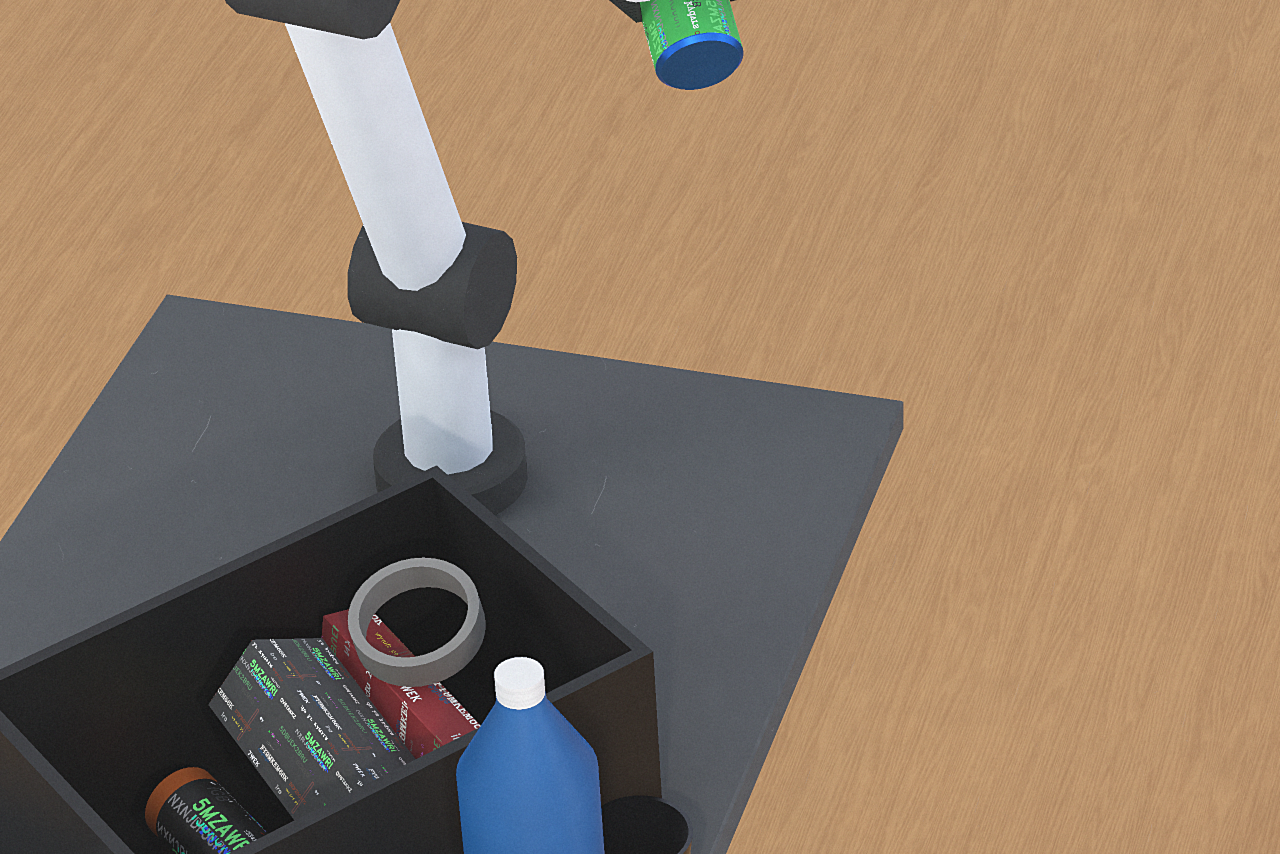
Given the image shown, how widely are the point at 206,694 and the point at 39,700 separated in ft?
0.452

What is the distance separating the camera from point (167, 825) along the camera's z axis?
278.3 cm

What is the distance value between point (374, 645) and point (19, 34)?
2728 millimetres

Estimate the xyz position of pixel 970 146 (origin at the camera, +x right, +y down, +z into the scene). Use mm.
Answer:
(409, -348, 5066)

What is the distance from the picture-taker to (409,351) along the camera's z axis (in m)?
3.032

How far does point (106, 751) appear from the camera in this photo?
9.210 ft

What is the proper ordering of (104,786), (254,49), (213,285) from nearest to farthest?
(104,786) < (213,285) < (254,49)

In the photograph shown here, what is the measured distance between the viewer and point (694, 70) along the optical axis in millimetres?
3349

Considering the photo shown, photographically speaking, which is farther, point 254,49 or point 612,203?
point 254,49

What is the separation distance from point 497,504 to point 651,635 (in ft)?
0.611

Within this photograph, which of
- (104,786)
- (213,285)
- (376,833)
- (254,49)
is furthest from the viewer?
(254,49)

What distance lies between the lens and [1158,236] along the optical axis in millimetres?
4892

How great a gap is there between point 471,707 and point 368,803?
32.1cm

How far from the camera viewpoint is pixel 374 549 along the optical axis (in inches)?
112.97

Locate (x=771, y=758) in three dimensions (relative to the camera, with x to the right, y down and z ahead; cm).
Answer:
(13.5, 33.9, 418.4)

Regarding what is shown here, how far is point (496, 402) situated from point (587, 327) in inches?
62.30

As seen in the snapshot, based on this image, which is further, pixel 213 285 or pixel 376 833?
pixel 213 285

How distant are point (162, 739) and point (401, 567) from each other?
20.7 cm

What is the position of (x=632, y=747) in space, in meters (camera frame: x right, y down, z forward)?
(-0.005, 0.215, 2.743)

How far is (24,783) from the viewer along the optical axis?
2677mm

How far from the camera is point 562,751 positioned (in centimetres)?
249.7

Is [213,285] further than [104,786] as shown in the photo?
Yes

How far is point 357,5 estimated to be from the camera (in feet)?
8.865
